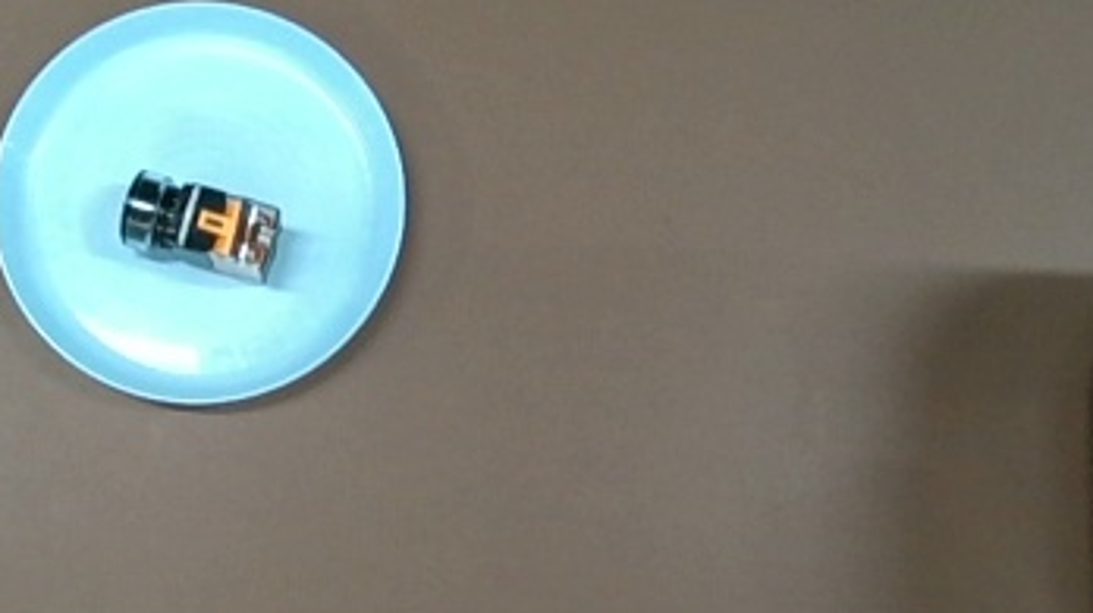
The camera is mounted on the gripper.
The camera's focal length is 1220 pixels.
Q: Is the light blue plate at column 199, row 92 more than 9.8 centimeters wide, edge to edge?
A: Yes
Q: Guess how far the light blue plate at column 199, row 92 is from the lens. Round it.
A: 22 inches
